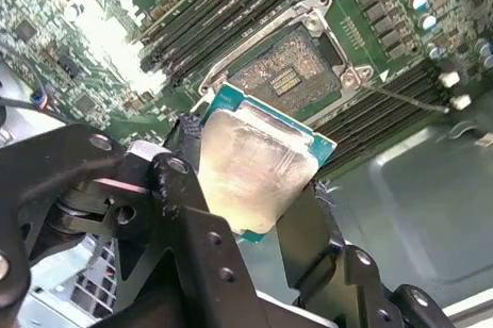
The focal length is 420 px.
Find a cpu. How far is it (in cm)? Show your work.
Pixel: (255, 171)
Edge pixels: (200, 139), (297, 194)
Apparent span = √((297 − 200)² + (194 − 139)²) = 112 px
Real span ≈ 4.0 cm
Distance from the camera = focal length × real span ÷ apparent span = 420 × 4.0 ÷ 112 = 15.0 cm
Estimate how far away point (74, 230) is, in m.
0.100
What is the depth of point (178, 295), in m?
0.078
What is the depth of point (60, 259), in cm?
27.6
